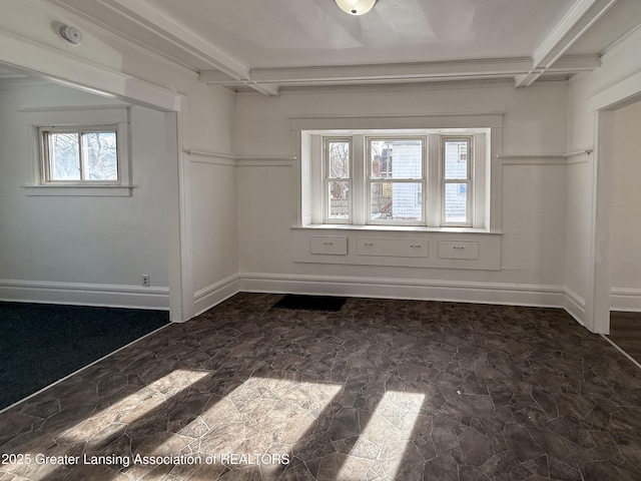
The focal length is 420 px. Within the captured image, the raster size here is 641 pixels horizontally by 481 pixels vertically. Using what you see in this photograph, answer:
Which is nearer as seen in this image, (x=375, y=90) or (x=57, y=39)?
(x=57, y=39)

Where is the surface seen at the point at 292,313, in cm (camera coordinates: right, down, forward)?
(-31, 83, 477)

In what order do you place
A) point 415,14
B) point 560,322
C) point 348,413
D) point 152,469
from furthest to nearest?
point 560,322 → point 415,14 → point 348,413 → point 152,469

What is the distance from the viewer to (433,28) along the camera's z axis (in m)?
3.37

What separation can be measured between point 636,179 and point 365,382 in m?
3.95

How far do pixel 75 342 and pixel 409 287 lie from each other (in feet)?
12.2

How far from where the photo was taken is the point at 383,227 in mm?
5477

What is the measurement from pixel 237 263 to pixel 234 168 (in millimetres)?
1261

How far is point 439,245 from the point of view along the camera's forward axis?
519 cm

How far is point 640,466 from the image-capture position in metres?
2.12

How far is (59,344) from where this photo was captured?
3.81m

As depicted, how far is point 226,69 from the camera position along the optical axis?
13.8 ft

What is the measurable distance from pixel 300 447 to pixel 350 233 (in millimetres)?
3404

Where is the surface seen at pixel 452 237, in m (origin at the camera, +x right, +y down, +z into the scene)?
(1.62, -0.03, 5.15)

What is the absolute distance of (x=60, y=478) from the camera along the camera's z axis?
79.8 inches

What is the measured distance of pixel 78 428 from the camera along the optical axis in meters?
2.46

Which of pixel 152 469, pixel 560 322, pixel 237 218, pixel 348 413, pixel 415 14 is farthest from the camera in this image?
pixel 237 218

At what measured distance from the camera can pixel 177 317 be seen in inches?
173

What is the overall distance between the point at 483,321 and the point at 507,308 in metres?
0.65

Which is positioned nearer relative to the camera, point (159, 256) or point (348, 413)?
point (348, 413)

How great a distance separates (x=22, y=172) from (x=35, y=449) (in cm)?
407

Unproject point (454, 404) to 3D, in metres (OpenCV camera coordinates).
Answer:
(0.88, 1.07, 2.74)

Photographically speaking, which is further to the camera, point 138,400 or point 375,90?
point 375,90
